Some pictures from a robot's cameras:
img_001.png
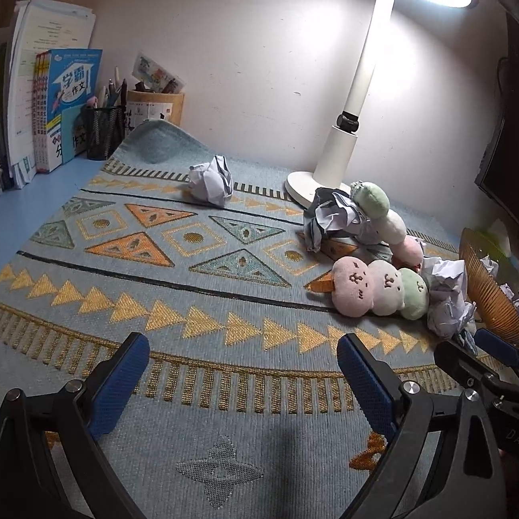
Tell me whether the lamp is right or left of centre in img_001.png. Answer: right
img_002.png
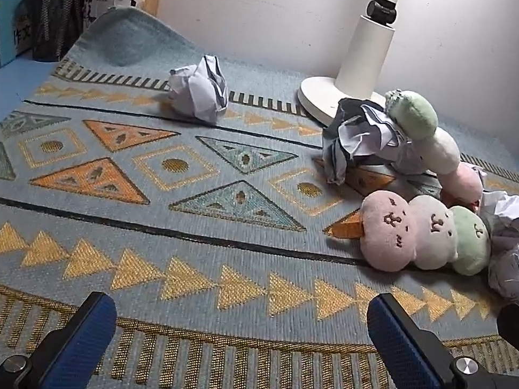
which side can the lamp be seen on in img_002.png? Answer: right
